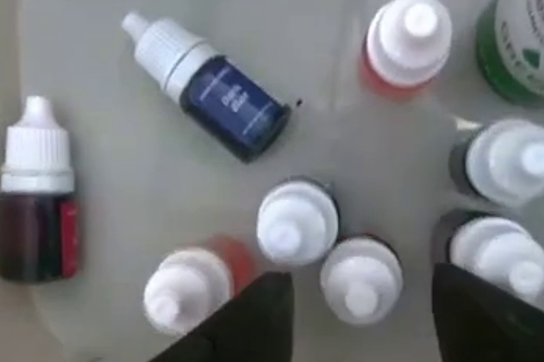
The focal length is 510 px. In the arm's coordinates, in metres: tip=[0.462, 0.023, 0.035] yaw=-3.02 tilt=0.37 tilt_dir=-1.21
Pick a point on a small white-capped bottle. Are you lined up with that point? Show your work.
Small white-capped bottle: at (360, 273)
Spot straight below the gripper: (365, 281)
Error right in the picture ~ -0.002 m
Error up in the picture ~ 0.003 m
Picture right, in the arm's axes = (cos(yaw), sin(yaw)) = (cos(-3.02), sin(-3.02)) = (-0.993, -0.121)
Picture up, in the arm's axes = (-sin(yaw), cos(yaw)) = (0.121, -0.993)
Move = error right * picture right + error up * picture up = -0.002 * (-0.993, -0.121) + 0.003 * (0.121, -0.993) = (0.002, -0.003) m
Target = tip + move = (0.462, 0.023) + (0.002, -0.003) = (0.464, 0.020) m
Distance to move = sqrt(0.002**2 + (-0.003)**2) = 0.004 m
Lined up (within 0.02 m)? 0.004 < 0.02, so yes
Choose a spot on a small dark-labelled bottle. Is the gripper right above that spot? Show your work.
Small dark-labelled bottle: at (38, 208)
Spot straight below the gripper: (365, 281)
Error right in the picture ~ -0.085 m
Error up in the picture ~ 0.015 m
Picture right, in the arm's axes = (cos(yaw), sin(yaw)) = (cos(-3.02), sin(-3.02)) = (-0.993, -0.121)
Picture up, in the arm's axes = (-sin(yaw), cos(yaw)) = (0.121, -0.993)
Move = error right * picture right + error up * picture up = -0.085 * (-0.993, -0.121) + 0.015 * (0.121, -0.993) = (0.086, -0.005) m
Target = tip + move = (0.462, 0.023) + (0.086, -0.005) = (0.548, 0.018) m
Distance to move = sqrt(0.086**2 + (-0.005)**2) = 0.086 m
Lined up (within 0.02 m)? 0.086 >= 0.02, so no
